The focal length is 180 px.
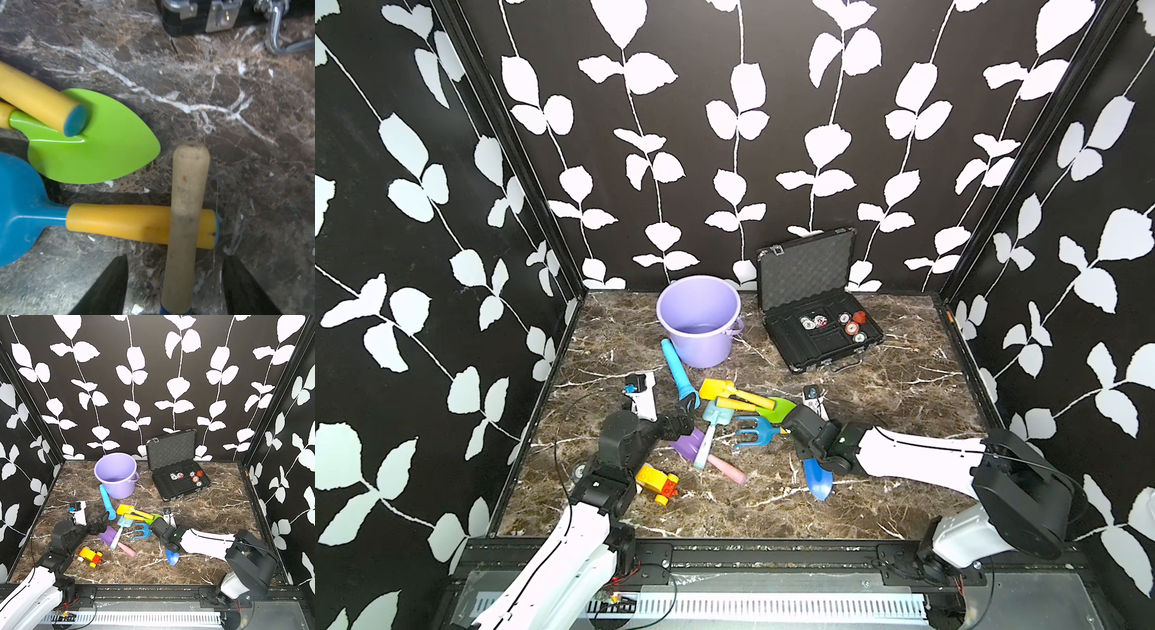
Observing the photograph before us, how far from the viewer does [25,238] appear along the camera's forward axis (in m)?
0.127

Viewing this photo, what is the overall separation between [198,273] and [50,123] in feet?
0.497

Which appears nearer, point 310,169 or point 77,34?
point 310,169

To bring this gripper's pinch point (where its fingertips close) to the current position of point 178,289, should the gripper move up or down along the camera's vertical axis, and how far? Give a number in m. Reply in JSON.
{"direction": "down", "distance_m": 0.020}

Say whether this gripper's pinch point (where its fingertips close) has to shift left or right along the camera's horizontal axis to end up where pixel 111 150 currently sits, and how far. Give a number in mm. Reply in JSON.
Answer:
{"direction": "left", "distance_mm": 44}

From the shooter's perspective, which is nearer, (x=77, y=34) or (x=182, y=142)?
(x=182, y=142)

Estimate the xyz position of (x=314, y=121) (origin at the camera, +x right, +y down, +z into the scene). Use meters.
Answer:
(0.153, -0.033, 0.159)

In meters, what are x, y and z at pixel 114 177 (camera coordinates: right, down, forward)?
(-0.031, 0.014, 0.136)

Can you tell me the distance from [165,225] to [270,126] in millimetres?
129

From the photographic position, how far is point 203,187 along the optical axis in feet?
0.346

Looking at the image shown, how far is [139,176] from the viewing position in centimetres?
14.9

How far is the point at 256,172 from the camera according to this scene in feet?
0.487

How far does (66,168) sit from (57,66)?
9.0 cm

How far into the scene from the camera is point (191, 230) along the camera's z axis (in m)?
0.104

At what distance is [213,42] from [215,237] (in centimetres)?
17.0

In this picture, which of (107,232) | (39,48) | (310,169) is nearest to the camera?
(107,232)

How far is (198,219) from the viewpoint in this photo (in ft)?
0.349

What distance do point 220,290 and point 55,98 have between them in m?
0.181

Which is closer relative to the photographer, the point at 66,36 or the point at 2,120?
the point at 2,120

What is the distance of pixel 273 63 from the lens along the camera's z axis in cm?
17.2

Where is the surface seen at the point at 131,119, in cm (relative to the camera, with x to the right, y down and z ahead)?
(-2.0, -2.8, 14.5)

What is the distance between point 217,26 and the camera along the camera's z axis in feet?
0.530

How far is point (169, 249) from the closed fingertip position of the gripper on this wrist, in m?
0.014

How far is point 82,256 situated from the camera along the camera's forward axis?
5.36 inches

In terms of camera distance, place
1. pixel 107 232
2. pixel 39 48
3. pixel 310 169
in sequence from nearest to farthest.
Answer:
pixel 107 232 → pixel 310 169 → pixel 39 48

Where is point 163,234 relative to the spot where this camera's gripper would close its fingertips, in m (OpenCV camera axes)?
(-0.005, -0.004, 0.025)

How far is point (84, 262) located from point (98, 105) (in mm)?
115
